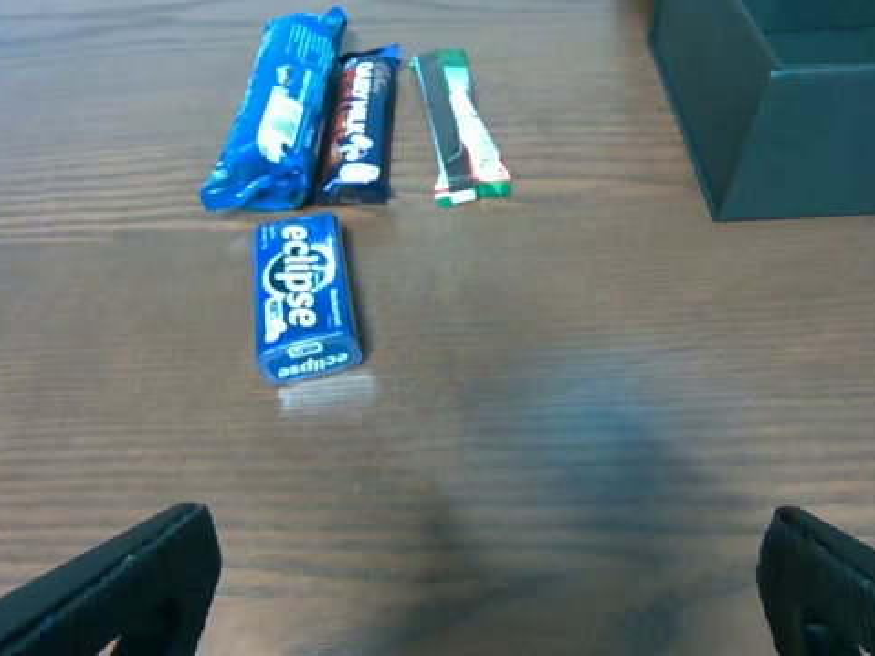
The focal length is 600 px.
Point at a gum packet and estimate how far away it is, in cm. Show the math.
Location: (305, 298)
Opposite edges: (254, 306), (347, 289)
Apparent span = √((347 − 254)² + (306 − 289)²) = 95 px
True span ≈ 3.8 cm
Depth = focal length × true span / apparent span = 600 × 3.8 / 95 = 24.0 cm
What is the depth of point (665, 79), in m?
0.36
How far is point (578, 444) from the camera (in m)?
0.23
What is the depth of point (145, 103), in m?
0.38
